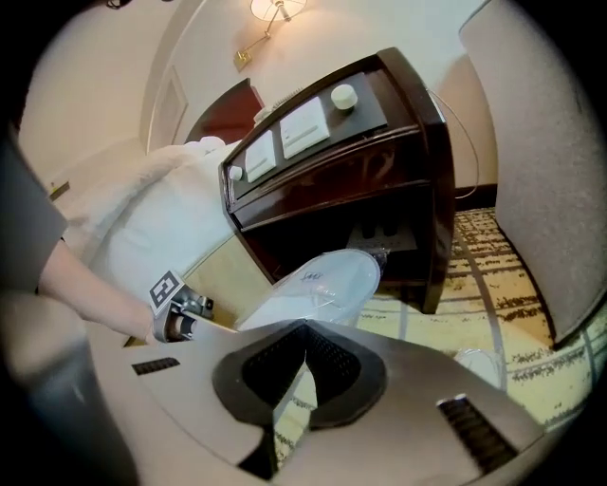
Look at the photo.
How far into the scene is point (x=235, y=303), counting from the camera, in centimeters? Roughly 42.7 cm.
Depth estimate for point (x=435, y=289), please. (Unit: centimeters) Roughly 21.9 cm.
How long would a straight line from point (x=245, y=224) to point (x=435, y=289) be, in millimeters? Roughly 483 mm.
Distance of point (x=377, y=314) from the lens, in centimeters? Roughly 32.8 cm.
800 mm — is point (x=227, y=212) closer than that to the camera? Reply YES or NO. YES.
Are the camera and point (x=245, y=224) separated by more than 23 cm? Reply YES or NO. YES.
